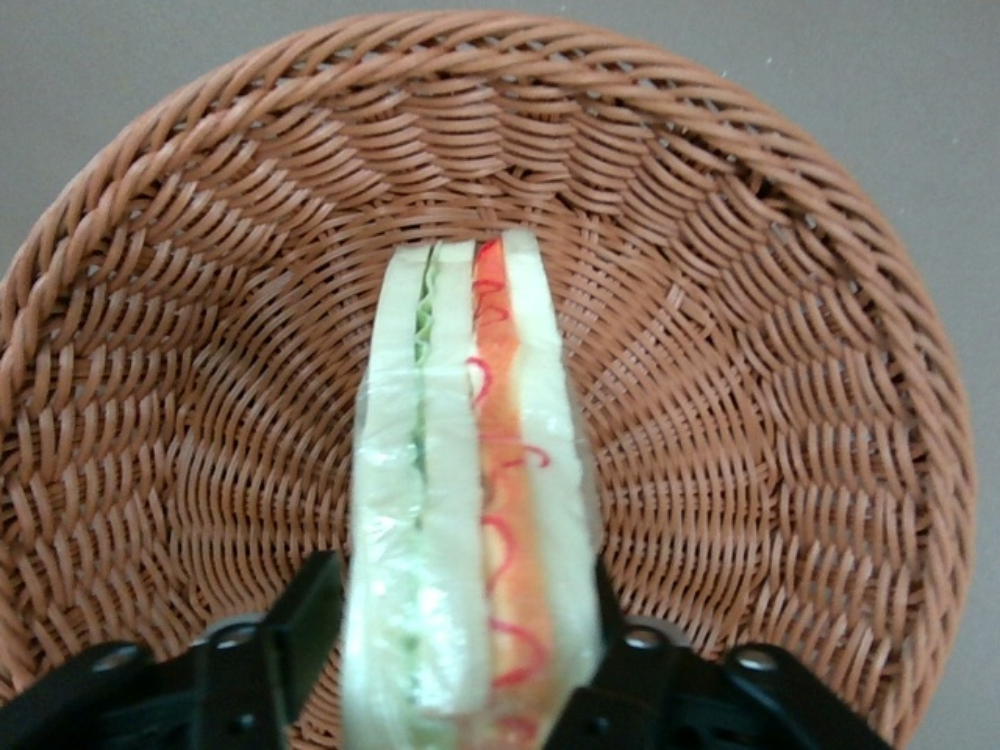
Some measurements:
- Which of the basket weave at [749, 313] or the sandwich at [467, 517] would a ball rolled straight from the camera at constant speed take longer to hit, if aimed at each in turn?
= the basket weave
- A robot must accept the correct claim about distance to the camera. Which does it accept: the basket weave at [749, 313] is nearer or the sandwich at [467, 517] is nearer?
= the sandwich is nearer
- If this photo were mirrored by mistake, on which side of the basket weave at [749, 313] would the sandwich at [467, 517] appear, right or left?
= right
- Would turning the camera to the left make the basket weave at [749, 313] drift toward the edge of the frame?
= yes
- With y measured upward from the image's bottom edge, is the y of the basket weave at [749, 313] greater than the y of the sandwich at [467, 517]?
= yes
